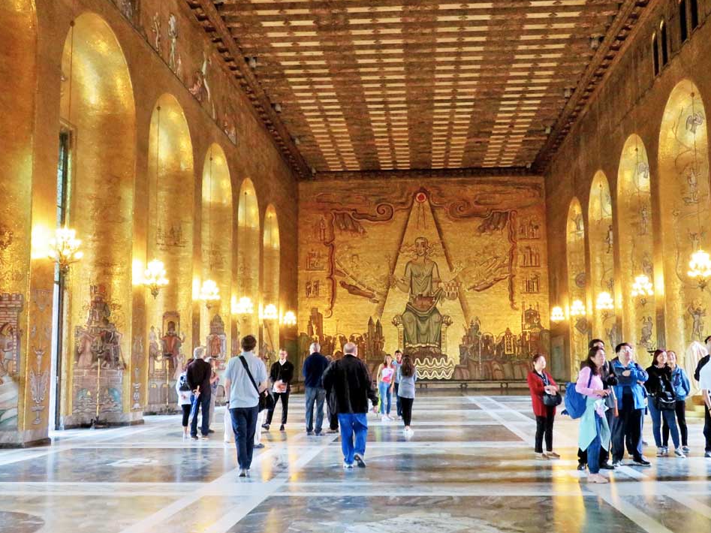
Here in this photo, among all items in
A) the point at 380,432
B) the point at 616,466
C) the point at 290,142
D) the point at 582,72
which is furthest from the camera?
the point at 290,142

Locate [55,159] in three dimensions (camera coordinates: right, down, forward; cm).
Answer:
(-450, -160, 1138)

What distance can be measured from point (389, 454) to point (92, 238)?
7667 mm

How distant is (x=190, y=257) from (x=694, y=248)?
10935mm

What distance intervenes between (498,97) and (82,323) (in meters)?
14.4

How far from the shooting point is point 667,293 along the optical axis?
16014 millimetres

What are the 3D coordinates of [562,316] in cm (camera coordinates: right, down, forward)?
(755, 182, 2687)

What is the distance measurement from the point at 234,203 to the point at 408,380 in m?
10.1

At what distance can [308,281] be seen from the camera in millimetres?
30518

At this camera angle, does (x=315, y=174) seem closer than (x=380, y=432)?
No

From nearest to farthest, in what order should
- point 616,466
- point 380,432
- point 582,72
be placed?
point 616,466
point 380,432
point 582,72

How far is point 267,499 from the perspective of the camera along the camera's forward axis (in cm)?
633

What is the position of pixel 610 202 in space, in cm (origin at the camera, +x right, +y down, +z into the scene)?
(745, -188, 2159)

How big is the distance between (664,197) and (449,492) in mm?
11878

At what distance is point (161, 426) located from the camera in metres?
13.8

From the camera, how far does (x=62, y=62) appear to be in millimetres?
12461

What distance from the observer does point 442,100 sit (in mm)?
22966

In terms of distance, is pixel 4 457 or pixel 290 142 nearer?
pixel 4 457

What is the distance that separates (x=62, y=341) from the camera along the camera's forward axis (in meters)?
13.7

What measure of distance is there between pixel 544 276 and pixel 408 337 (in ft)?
19.7

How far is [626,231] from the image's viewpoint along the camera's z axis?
63.9 ft

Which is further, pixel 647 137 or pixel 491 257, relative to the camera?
pixel 491 257

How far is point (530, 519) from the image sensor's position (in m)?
5.35
